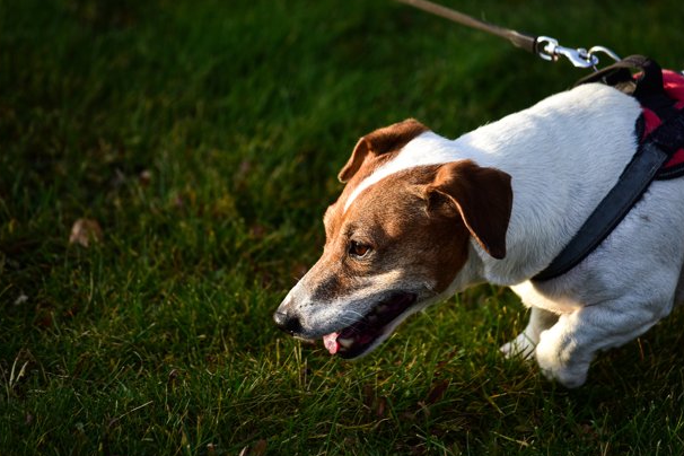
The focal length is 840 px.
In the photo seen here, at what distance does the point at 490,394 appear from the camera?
3.46m

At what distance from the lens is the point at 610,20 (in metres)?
5.98

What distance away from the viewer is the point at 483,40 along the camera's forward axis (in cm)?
573

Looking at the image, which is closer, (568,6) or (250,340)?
(250,340)

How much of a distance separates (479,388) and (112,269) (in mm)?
1855

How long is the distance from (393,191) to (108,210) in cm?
207

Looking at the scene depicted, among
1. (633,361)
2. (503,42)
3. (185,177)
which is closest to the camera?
(633,361)

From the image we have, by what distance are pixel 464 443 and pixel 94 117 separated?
303cm

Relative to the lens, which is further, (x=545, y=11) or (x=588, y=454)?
(x=545, y=11)

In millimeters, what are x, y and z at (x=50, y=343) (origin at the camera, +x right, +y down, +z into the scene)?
(-1252, 497, 3600)

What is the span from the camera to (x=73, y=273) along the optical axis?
3985 mm

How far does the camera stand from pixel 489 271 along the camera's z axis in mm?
3091

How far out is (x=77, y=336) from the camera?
11.8 feet

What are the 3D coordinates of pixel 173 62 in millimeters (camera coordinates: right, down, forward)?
(-1104, -1081, 5525)

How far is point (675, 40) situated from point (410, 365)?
3.41 meters

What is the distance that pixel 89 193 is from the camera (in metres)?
4.62

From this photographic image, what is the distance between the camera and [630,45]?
553 centimetres

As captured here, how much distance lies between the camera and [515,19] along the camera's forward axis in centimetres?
599

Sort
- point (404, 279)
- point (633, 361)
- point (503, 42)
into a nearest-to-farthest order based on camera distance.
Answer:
point (404, 279) < point (633, 361) < point (503, 42)

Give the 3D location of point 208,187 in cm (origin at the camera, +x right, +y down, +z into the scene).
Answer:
(-72, -22, 455)

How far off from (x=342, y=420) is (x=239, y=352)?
590 millimetres

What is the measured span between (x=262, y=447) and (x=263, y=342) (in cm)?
69
